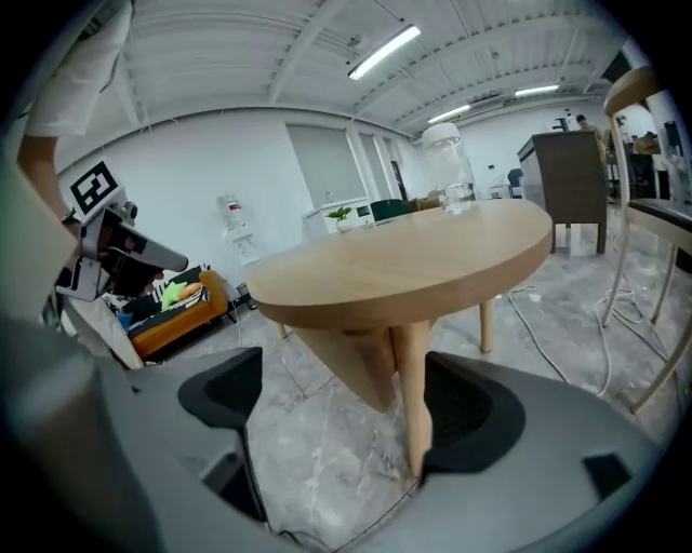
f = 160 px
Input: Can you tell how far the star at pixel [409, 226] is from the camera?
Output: Not found.
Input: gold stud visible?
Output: No.
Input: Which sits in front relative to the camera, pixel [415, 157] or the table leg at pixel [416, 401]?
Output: The table leg at pixel [416, 401].
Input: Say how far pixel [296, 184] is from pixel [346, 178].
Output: 121 centimetres.
